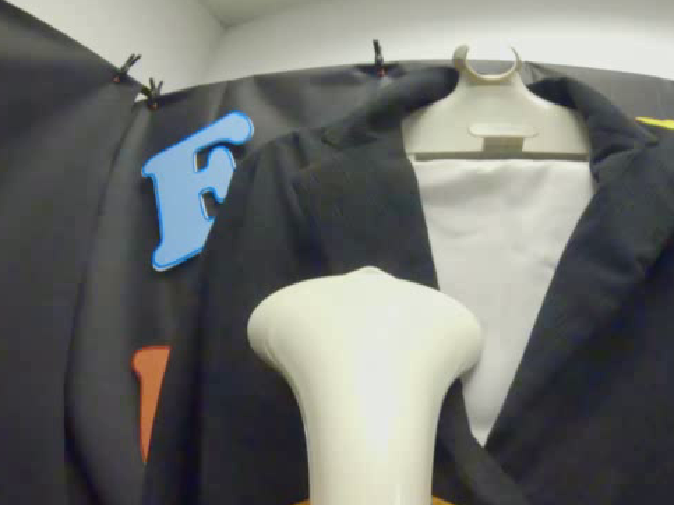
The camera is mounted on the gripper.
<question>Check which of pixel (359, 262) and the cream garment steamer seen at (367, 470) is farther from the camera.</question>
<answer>Pixel (359, 262)</answer>
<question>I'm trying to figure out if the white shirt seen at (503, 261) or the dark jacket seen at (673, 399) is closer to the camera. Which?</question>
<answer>The dark jacket</answer>
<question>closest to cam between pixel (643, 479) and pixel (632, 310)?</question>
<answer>Pixel (643, 479)</answer>
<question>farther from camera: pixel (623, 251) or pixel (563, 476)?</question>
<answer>Pixel (623, 251)</answer>
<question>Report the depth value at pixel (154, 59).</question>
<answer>72.0 inches</answer>
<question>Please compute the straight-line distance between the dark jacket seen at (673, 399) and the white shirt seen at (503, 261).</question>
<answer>4.9 inches</answer>
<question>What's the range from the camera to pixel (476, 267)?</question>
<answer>9.3 inches</answer>
